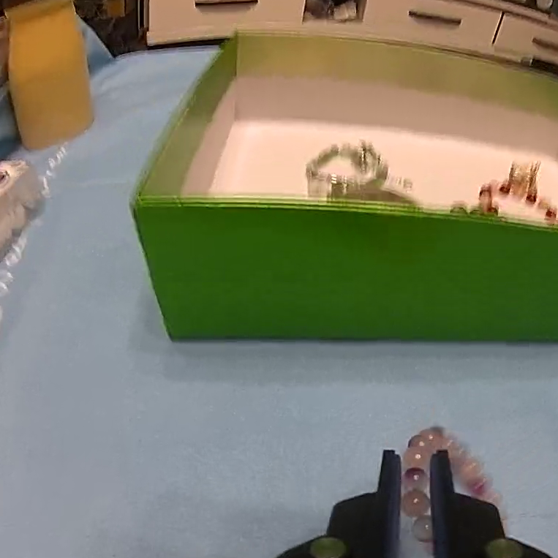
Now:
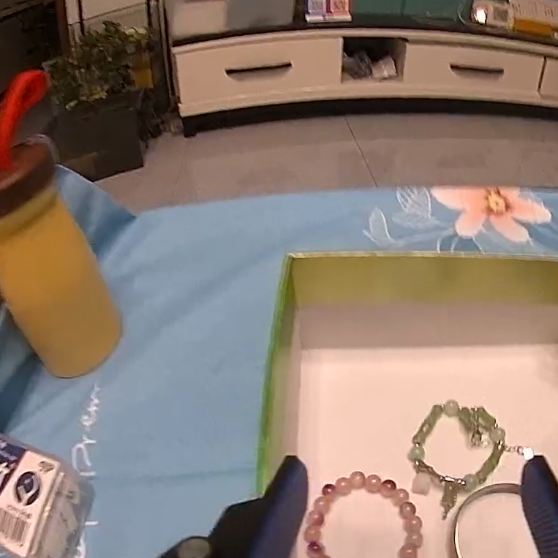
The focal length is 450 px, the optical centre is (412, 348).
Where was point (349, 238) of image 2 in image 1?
hidden
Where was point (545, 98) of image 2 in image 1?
[498, 50]
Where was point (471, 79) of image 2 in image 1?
[428, 26]
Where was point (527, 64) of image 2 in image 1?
[484, 17]
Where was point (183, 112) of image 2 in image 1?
[150, 40]
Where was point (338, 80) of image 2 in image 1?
[300, 18]
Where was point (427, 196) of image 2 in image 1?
hidden
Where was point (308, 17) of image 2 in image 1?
out of view
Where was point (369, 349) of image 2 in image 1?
[288, 120]
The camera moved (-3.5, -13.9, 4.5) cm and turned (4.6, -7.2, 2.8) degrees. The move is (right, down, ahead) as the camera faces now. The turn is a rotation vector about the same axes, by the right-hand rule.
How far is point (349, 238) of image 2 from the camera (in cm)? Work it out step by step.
Match in image 1: hidden, so can't triangulate
Depth by eye ~ 34.1 cm
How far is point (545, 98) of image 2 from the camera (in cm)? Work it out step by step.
Match in image 1: (498, 50)
Lens distortion: too large to triangulate
Depth by eye ~ 167.0 cm
